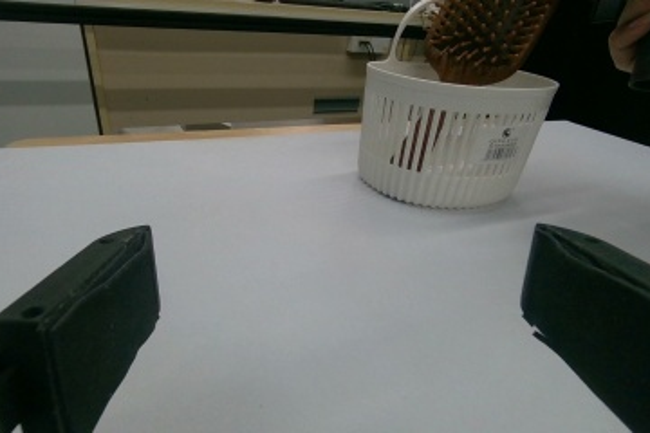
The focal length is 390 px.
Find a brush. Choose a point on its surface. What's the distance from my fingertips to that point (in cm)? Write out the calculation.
Where the fingertips would meet: pixel (330, 242), depth ~ 11.4 cm
Brush: pixel (486, 42), depth ~ 31.1 cm
Forward = object depth - fingertip depth = 31.1 - 11.4 = 19.7 cm
Right of the fingertips ~ 14.2 cm
Down from the fingertips ~ -14.7 cm
Distance = sqrt(forward**2 + right**2 + down**2) = sqrt(19.7**2 + 14.2**2 + (-14.7)**2) = 28.4 cm
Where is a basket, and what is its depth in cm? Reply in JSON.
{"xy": [455, 136], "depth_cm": 29.1}
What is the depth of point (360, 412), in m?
0.16
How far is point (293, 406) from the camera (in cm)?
16.1
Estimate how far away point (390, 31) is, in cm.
122.3
